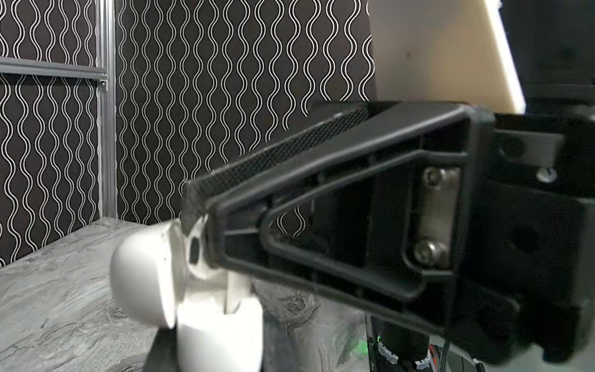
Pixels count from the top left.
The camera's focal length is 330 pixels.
Operator: Give the depth of the point at (430, 196) relative to the camera. Give it in inches. No need to be exact.
Robot: Approximately 4 in
Operator: Where along the depth axis is the point at (267, 31), counting from the camera in inches? No need to be exact.
Robot: Approximately 30 in
Operator: Which sits closer to the camera, the point at (570, 141) or the point at (347, 111), in this frame?
Robot: The point at (570, 141)
